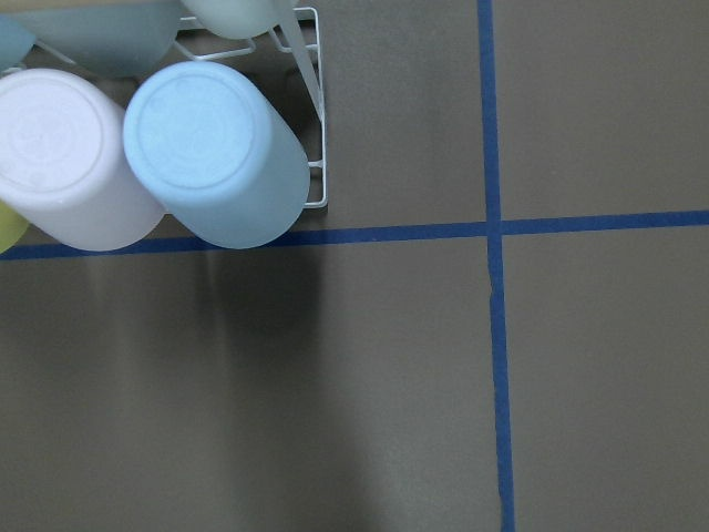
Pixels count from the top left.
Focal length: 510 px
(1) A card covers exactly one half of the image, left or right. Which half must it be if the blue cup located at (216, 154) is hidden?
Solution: Left.
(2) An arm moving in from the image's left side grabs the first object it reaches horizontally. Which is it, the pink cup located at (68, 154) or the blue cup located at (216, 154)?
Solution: The pink cup.
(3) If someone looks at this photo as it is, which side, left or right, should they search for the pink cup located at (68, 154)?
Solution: Left.
